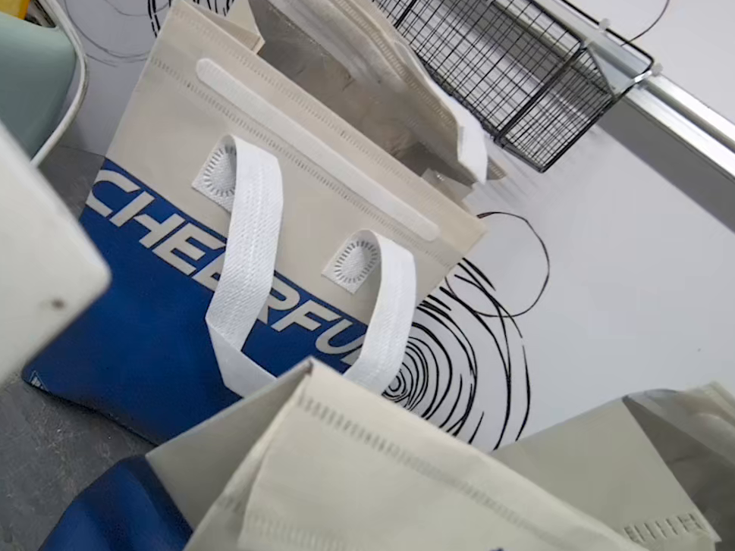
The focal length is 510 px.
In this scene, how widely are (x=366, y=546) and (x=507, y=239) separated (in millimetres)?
577

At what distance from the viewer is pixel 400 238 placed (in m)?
0.294

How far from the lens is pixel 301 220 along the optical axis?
10.79 inches

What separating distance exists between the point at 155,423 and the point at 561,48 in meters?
0.526

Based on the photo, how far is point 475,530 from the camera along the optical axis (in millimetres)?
121

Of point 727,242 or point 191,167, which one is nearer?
point 191,167

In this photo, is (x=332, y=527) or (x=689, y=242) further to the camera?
(x=689, y=242)

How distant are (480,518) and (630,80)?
532mm

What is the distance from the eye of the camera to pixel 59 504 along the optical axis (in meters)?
0.285

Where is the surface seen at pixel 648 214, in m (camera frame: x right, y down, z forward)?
(0.271, -0.055, 0.591)

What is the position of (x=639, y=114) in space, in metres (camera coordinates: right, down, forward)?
(0.252, -0.144, 0.572)

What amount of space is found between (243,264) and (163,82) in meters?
0.093

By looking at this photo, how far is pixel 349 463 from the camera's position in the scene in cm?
10.4

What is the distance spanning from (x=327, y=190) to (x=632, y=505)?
7.56 inches

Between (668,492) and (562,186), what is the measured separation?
0.437 meters

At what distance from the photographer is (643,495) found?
0.244 meters

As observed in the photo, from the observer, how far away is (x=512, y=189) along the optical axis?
65.7cm

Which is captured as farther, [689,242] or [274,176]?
[689,242]

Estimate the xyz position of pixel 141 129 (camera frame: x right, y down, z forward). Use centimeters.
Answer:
(-11.4, -6.9, 24.1)

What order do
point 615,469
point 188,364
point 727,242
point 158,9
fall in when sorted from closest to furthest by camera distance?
point 615,469 → point 188,364 → point 727,242 → point 158,9

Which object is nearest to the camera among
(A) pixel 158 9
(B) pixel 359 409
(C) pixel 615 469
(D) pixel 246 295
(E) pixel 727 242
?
(B) pixel 359 409

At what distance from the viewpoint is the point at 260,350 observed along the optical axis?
1.003 ft

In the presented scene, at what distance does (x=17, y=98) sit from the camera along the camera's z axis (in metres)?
0.342
